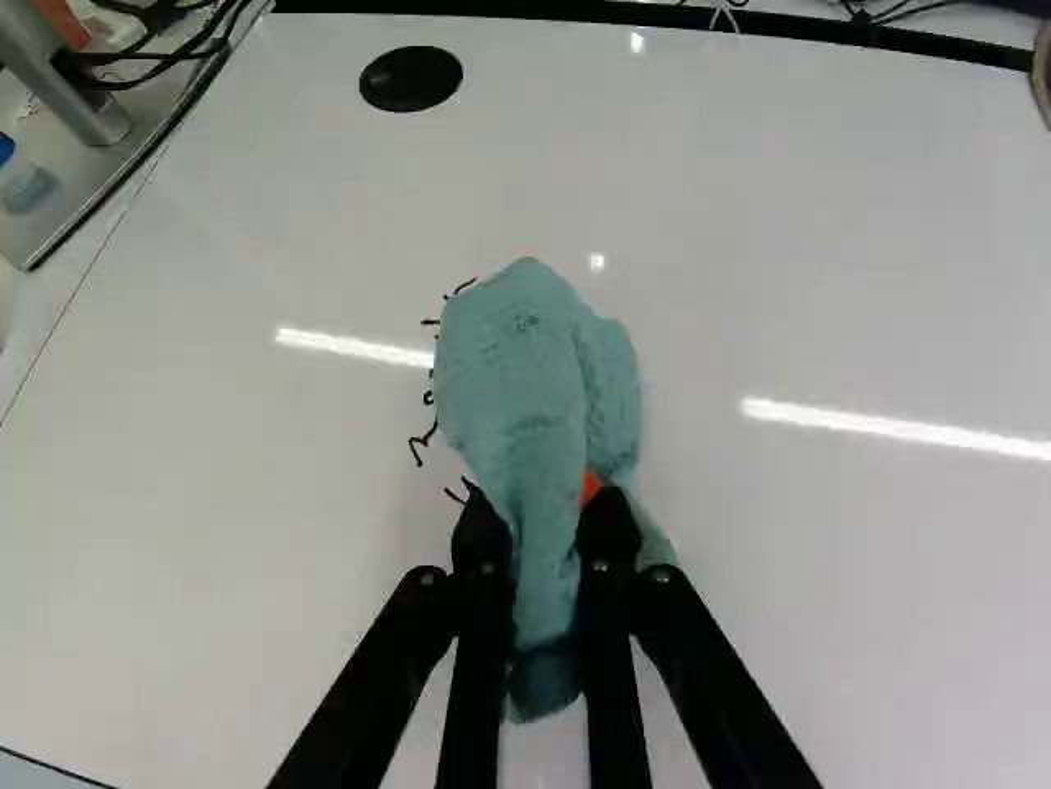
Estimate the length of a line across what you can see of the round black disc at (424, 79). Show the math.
Physical span ~ 8.4 cm
Edges: (360, 79), (460, 79)
Span in the image = 460 - 360 = 100 px
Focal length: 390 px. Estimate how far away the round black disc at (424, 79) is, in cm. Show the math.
Depth = focal length * physical span / span in the image = 390 * 8.4 / 100 = 32.8 cm
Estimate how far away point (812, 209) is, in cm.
26.3
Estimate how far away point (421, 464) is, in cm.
20.6
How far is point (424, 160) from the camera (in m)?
0.288
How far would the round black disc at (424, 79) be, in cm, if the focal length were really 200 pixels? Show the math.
Depth = focal length * physical span / span in the image = 200 * 8.4 / 100 = 16.8 cm
